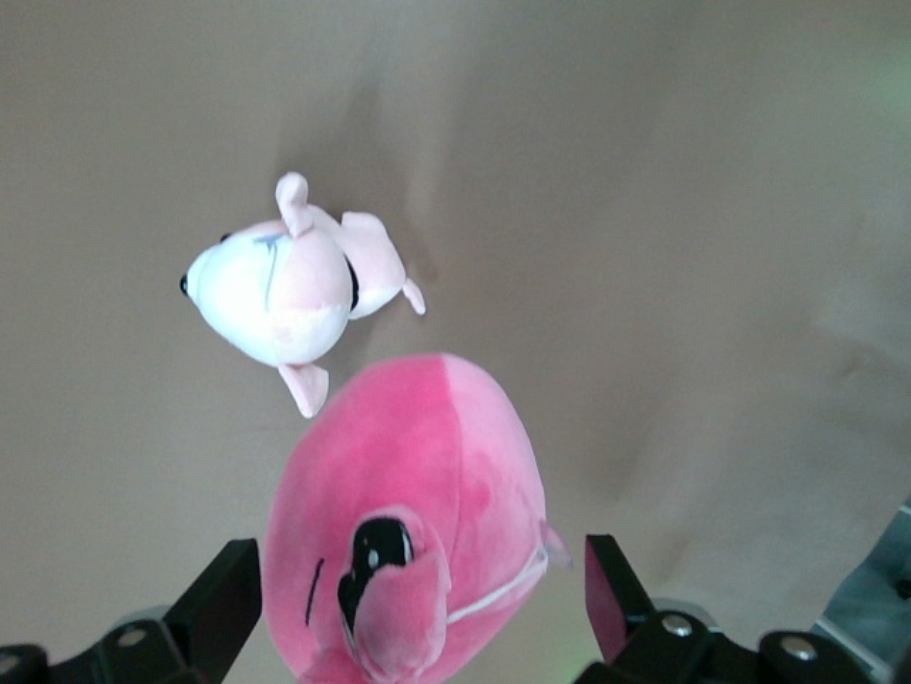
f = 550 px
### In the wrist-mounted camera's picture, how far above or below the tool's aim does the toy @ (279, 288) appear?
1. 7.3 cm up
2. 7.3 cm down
1. 7.3 cm up

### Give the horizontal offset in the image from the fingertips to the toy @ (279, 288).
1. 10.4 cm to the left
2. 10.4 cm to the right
1. 10.4 cm to the left

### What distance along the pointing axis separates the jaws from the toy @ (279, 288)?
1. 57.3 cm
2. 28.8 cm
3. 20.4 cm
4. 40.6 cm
3. 20.4 cm

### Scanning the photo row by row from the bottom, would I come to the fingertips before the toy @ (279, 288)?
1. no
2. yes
2. yes

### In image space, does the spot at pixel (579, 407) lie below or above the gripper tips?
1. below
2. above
2. above

